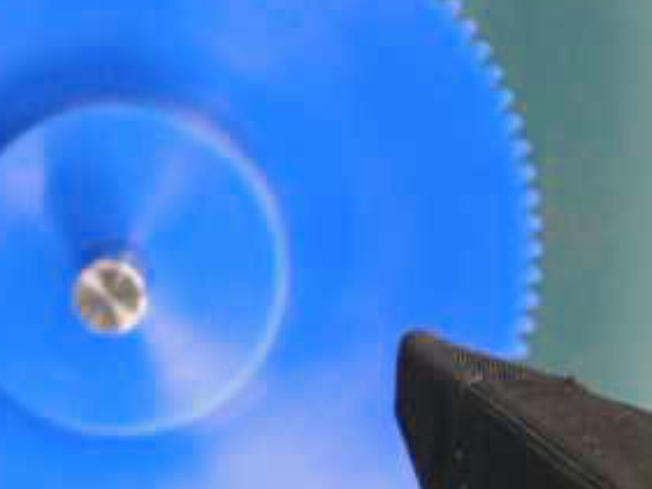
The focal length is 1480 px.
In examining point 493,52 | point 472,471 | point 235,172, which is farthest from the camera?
point 493,52

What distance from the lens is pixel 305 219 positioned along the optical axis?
27.8cm

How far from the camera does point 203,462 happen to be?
285 millimetres

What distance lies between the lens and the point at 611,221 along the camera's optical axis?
330 millimetres

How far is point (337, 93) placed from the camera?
27.5cm

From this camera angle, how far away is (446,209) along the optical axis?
279 millimetres

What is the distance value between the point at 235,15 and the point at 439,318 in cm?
6.9

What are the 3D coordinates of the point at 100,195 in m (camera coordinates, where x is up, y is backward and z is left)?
(0.009, -0.266, 0.041)

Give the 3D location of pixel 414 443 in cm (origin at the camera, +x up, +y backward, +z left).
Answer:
(-2.1, -16.0, -0.9)

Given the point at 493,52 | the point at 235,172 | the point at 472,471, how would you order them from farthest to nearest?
the point at 493,52
the point at 235,172
the point at 472,471

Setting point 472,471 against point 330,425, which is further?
point 330,425

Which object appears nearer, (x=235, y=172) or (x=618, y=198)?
(x=235, y=172)

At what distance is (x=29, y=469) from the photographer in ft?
0.930

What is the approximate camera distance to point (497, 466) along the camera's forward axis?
133mm

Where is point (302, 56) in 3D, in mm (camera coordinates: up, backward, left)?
(35, -274, 4)

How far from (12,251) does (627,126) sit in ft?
0.454

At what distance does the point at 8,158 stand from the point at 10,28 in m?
0.025

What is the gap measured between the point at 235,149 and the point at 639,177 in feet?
0.336

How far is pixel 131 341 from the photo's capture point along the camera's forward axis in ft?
0.880

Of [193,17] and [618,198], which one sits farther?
[618,198]

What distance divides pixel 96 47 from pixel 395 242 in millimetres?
67

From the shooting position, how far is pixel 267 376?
11.14 inches

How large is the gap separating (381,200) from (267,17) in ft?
0.131
